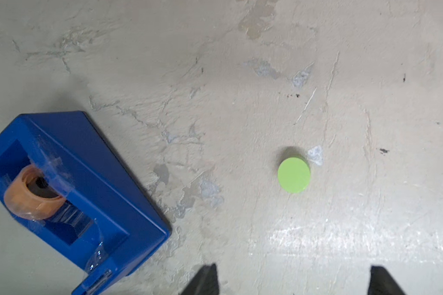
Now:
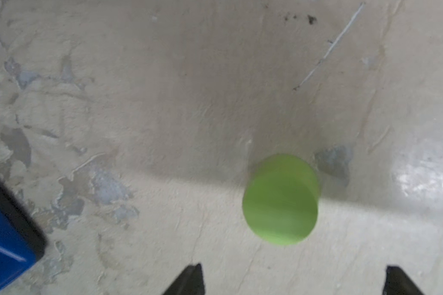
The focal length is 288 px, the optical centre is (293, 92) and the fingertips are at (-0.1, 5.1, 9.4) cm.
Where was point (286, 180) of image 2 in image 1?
[296, 163]
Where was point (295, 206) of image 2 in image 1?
[301, 175]
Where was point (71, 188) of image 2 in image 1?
[188, 192]
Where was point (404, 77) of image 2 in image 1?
[336, 113]
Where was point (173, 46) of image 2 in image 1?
[241, 114]
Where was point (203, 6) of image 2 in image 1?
[254, 96]
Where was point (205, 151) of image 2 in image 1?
[257, 159]
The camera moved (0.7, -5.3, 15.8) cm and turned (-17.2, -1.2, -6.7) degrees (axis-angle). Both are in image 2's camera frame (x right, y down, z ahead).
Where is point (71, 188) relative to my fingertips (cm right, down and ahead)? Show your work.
In image 1: (188, 192)
Lens distortion: small
With the camera's turn undone = (188, 192) rotated by (17.2, 1.2, 6.7) degrees = (194, 90)
Disparity in x = 194 - 71 = 123 px
Pixels from centre = 194 - 293 = -99 px
Depth = (focal length * move right - pixels from centre * move ahead) / disparity = (288 * 0.7 - (-99) * 15.8) / 123 = (201.6 - (-1564.2)) / 123 = 1765.8 / 123 = 14.4 cm
Right of the camera: about -11.1 cm
Down from the camera: about 4.5 cm
Offset = (right, down, depth) - fingertips = (-11.1, 4.5, 14.4) - (-0.1, 5.1, 9.4) = (-11.0, -0.6, 5.0) cm
Would closing now pinch that exact spot? no
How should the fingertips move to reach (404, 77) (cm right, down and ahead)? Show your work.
In image 1: (336, 113)
Lens distortion: small
With the camera's turn undone = (336, 113) rotated by (17.2, 1.2, 6.7) degrees = (346, 31)
Disparity in x = 346 - 404 = -58 px
Pixels from centre = 346 - 293 = 53 px
Depth = (focal length * move right - pixels from centre * move ahead) / disparity = (288 * 0.7 - 53 * 15.8) / (-58) = (201.6 - 837.4) / (-58) = -635.8 / (-58) = 11.0 cm
Right of the camera = (x - centre x) * depth / focal length = (404 - 293) * 11.0 / 288 = 4.2 cm
Down from the camera = (y - centre y) * depth / focal length = (77 - 92) * 11.0 / 288 = -0.6 cm
Offset = (right, down, depth) - fingertips = (4.2, -0.6, 11.0) - (-0.1, 5.1, 9.4) = (4.3, -5.7, 1.6) cm
Would closing now pinch that exact spot? no
